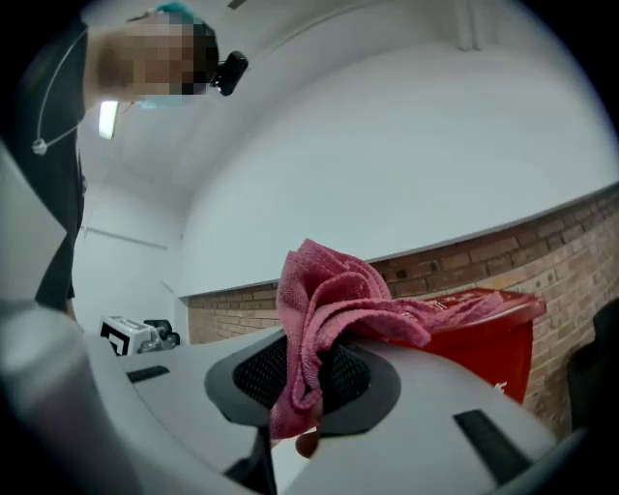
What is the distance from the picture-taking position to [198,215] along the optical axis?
1494mm

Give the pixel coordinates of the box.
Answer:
[487, 338]

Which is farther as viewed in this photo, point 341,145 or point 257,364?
point 341,145

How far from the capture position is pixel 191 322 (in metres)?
1.47

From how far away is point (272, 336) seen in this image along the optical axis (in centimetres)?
8.0

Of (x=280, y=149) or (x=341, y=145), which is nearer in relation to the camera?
(x=341, y=145)

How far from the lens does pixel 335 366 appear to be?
0.251 ft

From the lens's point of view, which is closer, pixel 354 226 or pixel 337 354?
pixel 337 354

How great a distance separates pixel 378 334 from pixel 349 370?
0.114 ft

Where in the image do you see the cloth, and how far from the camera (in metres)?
(324, 318), 0.081 metres

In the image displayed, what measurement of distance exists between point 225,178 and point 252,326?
1.31 metres

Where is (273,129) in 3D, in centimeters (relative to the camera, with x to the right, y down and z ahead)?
(-26.8, -97.6, 93.7)

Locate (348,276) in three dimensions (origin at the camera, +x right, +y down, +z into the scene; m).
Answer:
(0.027, 0.016, 0.093)

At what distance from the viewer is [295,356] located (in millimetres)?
81

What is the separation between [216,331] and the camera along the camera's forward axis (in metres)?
1.07

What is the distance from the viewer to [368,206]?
0.45 metres

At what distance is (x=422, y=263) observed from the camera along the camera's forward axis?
43.3cm

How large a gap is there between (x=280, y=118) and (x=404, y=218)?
1228 mm

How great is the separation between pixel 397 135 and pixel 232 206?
1.06m
